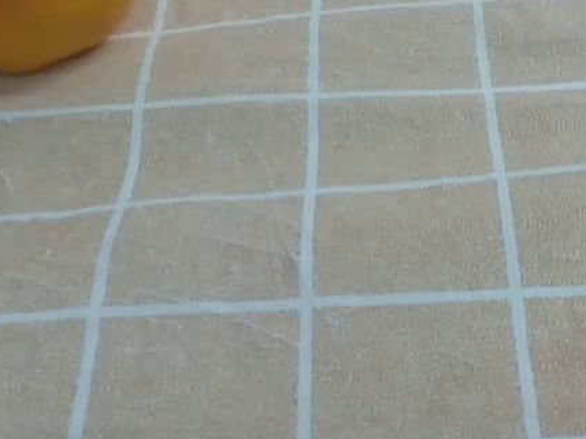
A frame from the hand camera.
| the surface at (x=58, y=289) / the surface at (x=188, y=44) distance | 3.8 inches |
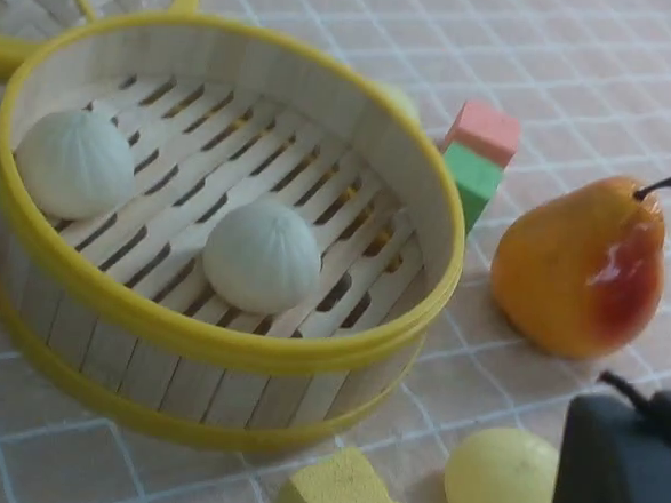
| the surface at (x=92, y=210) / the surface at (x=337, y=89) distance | 6.4 inches |
